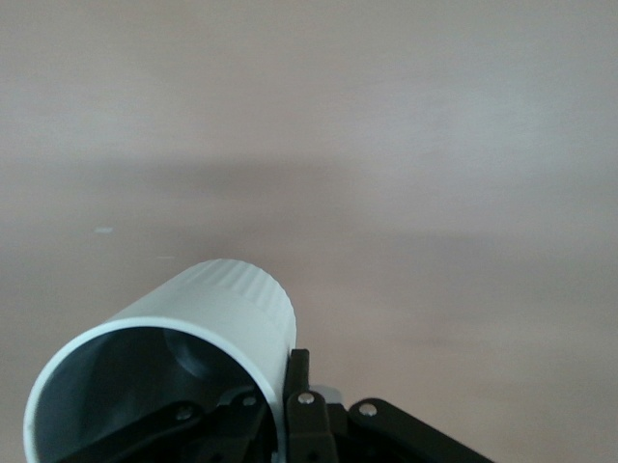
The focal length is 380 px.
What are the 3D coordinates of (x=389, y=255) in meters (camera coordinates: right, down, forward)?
(0.071, 0.020, 0.341)

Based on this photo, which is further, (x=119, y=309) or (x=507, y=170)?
(x=119, y=309)

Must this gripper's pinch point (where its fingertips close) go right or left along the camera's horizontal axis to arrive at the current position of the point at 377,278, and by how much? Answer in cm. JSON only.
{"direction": "right", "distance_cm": 7.2}

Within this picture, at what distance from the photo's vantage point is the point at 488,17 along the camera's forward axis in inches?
11.61

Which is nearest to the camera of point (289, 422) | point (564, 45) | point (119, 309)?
point (289, 422)

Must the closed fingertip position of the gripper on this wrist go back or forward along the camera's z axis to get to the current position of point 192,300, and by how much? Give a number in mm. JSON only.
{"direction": "back", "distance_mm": 32}

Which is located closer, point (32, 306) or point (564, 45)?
point (564, 45)

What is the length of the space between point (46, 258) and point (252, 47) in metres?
0.291

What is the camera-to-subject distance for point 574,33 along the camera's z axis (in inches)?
11.51

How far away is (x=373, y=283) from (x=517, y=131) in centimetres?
17.9

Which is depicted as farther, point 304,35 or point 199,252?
point 199,252

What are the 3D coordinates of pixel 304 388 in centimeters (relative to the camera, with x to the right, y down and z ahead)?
(-0.2, 5.3, 12.6)

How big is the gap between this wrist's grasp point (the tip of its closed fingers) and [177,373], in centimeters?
6.5

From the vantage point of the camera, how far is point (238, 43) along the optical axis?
0.316 metres

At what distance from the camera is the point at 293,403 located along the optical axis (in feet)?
0.376

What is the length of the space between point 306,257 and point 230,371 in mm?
163

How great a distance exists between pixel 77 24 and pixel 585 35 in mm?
423

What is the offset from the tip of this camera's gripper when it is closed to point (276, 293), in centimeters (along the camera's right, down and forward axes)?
(-0.6, -3.0, 1.8)

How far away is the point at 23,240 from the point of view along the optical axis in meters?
0.373

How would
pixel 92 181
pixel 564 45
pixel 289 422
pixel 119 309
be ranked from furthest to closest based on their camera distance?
pixel 119 309 > pixel 92 181 > pixel 564 45 > pixel 289 422

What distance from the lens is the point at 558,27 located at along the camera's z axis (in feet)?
0.959

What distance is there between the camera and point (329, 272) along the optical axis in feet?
1.148

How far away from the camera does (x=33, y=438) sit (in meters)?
0.118

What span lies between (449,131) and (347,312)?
0.186m

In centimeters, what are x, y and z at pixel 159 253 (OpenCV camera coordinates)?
(-14.7, 2.0, 36.1)

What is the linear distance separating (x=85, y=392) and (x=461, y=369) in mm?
324

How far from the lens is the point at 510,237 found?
32.9cm
